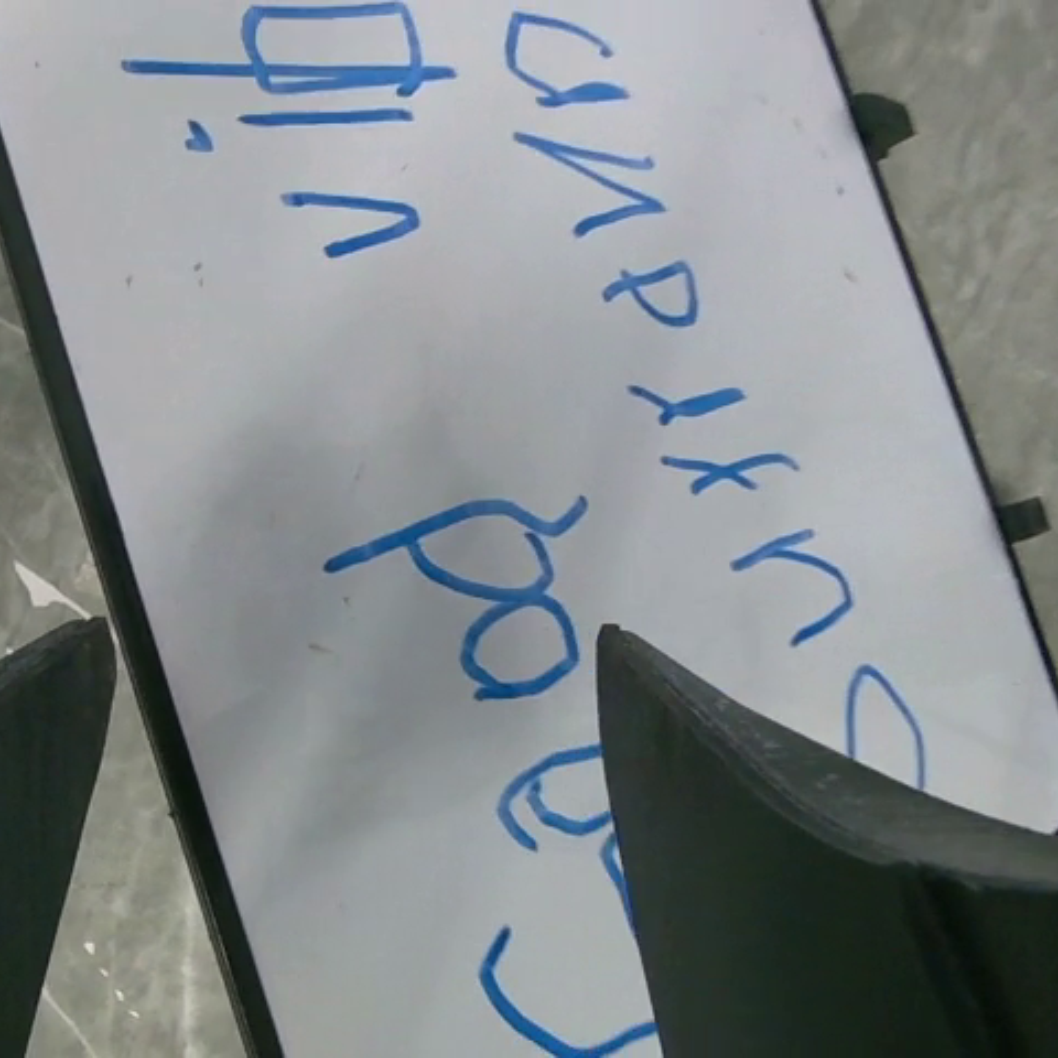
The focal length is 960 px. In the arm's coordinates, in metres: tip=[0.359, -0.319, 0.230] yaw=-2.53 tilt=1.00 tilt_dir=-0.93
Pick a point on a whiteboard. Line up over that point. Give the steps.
Whiteboard: pixel (474, 318)
Spot straight below the gripper: (371, 646)
Error right in the picture ≈ 0.022 m
Error up in the picture ≈ 0.079 m
Picture right, in the arm's axes = (cos(yaw), sin(yaw)) = (cos(-2.53), sin(-2.53)) = (-0.819, -0.574)
Picture up, in the arm's axes = (-sin(yaw), cos(yaw)) = (0.574, -0.819)
Move = error right · picture right + error up · picture up = 0.022 · (-0.819, -0.574) + 0.079 · (0.574, -0.819) = (0.027, -0.077) m
Goal = tip + move = (0.359, -0.319) + (0.027, -0.077) = (0.386, -0.396) m
Distance to move = √(0.027² + (-0.077)²) = 0.082 m
Already lined up (within 0.02 m)? 0.082 ≥ 0.02, so no
